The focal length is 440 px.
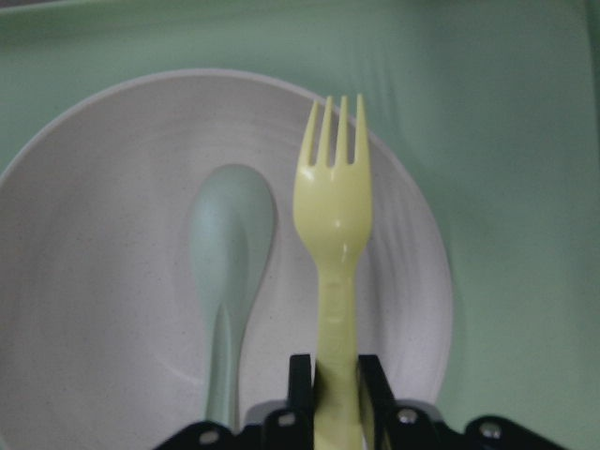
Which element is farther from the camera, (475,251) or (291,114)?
(475,251)

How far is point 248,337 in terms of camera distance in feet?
0.665

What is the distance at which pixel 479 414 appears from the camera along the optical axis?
0.694ft

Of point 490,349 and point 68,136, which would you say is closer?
point 68,136

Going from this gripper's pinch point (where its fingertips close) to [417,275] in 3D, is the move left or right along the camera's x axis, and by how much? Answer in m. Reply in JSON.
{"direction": "right", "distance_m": 0.043}

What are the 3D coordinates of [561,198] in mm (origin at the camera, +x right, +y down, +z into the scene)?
(123, -13, 206)

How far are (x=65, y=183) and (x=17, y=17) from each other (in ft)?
0.245

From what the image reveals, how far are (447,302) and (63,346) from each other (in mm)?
180

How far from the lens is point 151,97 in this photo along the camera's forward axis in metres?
0.173

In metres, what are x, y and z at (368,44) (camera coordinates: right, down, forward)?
(0.031, -0.083, 0.198)

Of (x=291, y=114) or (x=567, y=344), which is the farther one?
(x=567, y=344)

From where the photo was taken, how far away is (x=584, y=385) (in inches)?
8.38

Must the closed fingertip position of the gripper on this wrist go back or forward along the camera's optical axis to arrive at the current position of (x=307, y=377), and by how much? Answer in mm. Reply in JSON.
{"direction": "back", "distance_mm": 20}

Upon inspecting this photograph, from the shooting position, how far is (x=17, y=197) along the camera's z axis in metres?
0.192

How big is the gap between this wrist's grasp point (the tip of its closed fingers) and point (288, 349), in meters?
0.047

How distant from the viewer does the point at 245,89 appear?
0.173 meters

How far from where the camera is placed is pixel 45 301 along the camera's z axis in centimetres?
19.7

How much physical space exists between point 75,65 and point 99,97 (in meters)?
0.040

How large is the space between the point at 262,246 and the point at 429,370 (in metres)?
0.100

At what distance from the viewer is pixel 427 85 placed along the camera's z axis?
0.200 metres

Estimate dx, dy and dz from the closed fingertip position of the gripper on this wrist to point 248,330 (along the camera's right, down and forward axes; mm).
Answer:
(-37, -9, 42)

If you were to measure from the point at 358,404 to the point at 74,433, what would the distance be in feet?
0.462

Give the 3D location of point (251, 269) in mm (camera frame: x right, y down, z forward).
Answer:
(-23, 20, 200)

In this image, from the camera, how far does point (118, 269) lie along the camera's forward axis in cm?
19.8

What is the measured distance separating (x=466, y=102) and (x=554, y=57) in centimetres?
4.7
